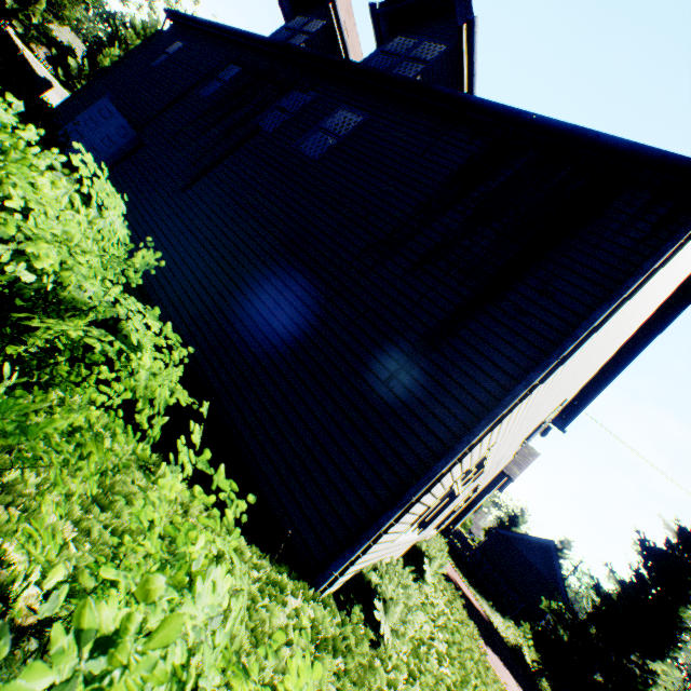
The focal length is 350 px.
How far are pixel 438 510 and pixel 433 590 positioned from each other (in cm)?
336

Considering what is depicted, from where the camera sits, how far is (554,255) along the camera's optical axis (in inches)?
188

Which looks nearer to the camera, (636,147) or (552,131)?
(636,147)

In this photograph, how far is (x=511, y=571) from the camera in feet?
83.0

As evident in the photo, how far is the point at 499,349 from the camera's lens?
441 centimetres

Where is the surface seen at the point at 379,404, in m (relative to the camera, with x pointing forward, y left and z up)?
(4.56, -0.45, -0.78)

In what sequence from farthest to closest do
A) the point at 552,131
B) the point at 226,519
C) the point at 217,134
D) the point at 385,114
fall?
the point at 217,134 → the point at 385,114 → the point at 552,131 → the point at 226,519

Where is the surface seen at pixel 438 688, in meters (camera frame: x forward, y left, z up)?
(4.77, -1.29, -4.73)

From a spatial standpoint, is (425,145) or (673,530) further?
(673,530)

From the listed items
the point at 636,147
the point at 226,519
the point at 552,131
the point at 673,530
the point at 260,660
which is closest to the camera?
the point at 226,519

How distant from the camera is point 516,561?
25.5 meters

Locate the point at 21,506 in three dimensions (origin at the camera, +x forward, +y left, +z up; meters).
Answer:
(1.80, 1.69, -0.84)

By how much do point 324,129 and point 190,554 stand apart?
859cm

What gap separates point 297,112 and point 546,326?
25.4ft

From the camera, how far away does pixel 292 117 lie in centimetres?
843

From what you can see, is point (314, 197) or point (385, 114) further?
point (385, 114)

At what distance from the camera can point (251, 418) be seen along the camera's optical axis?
5051 millimetres

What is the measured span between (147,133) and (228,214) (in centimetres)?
603

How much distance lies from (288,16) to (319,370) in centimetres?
1374

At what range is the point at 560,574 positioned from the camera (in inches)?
944

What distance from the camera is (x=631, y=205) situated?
4754mm

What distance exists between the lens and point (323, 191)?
687 centimetres

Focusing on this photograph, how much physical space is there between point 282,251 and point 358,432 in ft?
12.3
